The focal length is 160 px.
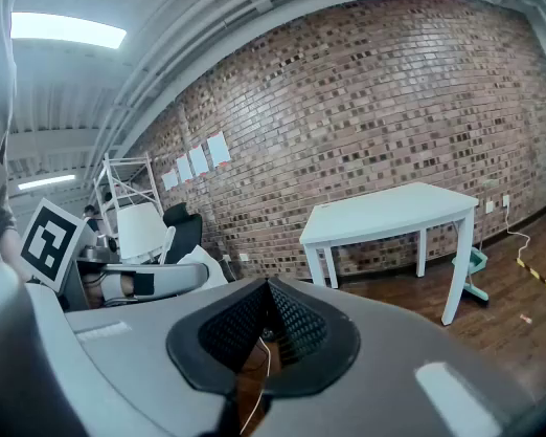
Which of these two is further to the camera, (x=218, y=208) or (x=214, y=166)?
(x=218, y=208)

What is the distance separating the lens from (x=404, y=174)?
91.2 cm

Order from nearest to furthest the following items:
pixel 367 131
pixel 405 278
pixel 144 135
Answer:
pixel 367 131 < pixel 405 278 < pixel 144 135

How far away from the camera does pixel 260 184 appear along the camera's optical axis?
1.332 meters

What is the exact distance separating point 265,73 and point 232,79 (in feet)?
1.090

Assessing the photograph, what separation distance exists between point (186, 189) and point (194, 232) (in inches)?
28.01

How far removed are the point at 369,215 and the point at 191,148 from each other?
1725mm

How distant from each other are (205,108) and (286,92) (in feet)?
2.777

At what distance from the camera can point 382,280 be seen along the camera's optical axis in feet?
3.898

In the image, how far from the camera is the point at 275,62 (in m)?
0.944

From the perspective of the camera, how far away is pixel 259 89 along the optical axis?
106.6 cm

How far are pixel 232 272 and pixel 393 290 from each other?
5.231 ft

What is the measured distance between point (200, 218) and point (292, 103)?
1.199 m

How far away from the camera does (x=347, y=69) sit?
0.802 meters

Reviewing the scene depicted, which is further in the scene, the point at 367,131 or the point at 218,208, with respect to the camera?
the point at 218,208

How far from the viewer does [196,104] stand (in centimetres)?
131.2

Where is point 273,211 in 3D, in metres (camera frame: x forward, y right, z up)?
(1.364, 0.005, 0.063)

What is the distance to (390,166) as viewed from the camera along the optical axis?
932 millimetres

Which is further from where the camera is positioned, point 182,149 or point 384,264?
point 182,149

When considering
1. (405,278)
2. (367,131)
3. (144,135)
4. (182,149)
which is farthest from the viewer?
(144,135)

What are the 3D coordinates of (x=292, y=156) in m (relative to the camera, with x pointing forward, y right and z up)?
(1.164, 0.154, 0.477)

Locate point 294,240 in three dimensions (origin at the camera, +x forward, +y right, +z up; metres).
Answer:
(1.379, 0.188, -0.193)

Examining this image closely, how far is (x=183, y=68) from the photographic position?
4.002 feet
